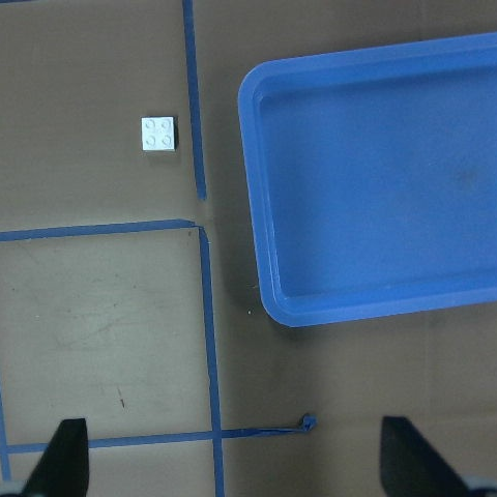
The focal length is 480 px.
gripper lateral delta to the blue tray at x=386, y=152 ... right by 18.2 centimetres
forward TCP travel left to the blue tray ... 36.2 centimetres
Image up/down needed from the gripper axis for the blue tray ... up
